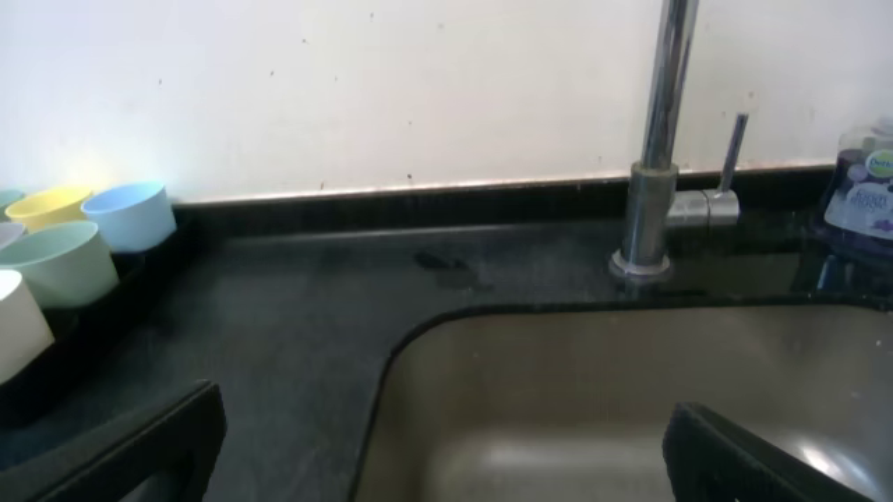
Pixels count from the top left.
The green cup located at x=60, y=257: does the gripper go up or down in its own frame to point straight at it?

down

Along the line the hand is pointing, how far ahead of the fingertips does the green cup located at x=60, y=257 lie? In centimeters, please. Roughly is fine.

25 cm

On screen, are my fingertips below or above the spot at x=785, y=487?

above

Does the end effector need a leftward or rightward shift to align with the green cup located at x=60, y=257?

left

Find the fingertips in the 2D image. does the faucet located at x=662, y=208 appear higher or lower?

higher

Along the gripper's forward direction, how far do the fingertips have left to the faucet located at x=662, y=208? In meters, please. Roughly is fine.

0.28 m

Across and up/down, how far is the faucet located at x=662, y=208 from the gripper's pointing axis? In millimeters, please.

172 mm to the right, then 66 mm down

